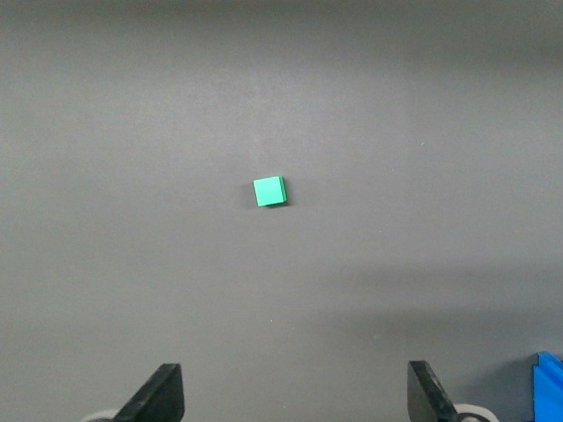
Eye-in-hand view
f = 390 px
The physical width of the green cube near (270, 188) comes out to 4.2 centimetres.
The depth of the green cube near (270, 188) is 52.8 centimetres.
